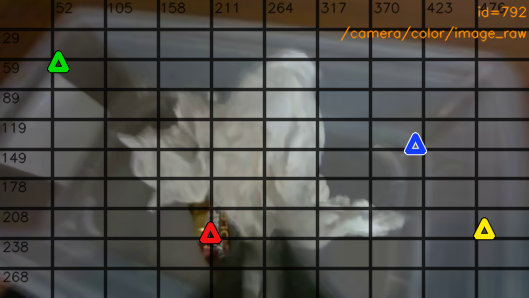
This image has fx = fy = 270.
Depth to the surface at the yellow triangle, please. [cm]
around 12.4 cm

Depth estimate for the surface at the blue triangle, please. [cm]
around 22.8 cm

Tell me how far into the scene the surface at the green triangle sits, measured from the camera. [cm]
around 22.0 cm

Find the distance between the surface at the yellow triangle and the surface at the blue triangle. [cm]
around 11.5 cm

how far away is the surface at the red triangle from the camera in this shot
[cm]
around 20.0 cm

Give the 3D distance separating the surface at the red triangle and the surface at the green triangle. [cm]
around 18.8 cm

